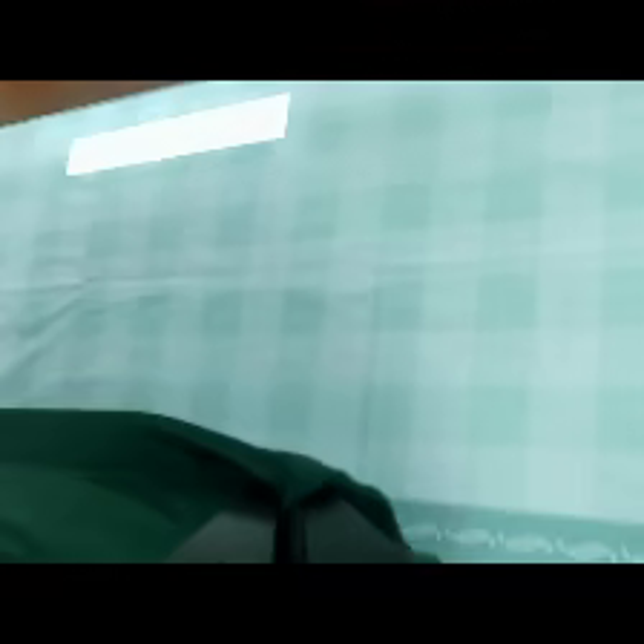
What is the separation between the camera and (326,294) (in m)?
0.532

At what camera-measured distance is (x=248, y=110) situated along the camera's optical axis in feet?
2.025

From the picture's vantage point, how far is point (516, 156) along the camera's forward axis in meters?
0.489

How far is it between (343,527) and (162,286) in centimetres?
49.2

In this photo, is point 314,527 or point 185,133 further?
point 185,133

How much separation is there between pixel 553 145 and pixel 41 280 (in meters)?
0.499

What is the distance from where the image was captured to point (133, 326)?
2.026ft

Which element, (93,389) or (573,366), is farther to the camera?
(93,389)

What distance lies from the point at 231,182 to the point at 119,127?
16.8 centimetres

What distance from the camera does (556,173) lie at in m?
0.472

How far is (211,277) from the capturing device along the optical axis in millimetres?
589

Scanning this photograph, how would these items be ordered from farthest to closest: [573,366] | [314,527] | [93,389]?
[93,389]
[573,366]
[314,527]

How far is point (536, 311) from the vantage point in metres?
0.453

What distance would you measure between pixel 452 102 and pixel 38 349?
45.1 centimetres

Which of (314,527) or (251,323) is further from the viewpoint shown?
(251,323)

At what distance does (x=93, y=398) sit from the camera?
24.46 inches

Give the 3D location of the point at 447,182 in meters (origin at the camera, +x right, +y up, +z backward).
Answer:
(0.129, 0.135, -0.509)

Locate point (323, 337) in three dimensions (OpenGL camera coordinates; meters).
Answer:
(0.035, 0.016, -0.524)

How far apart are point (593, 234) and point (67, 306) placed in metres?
0.478

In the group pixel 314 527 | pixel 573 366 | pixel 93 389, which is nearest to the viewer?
pixel 314 527

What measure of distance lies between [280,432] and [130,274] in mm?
229

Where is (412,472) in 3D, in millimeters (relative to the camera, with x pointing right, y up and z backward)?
(94, -81, -465)

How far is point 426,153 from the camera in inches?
20.60
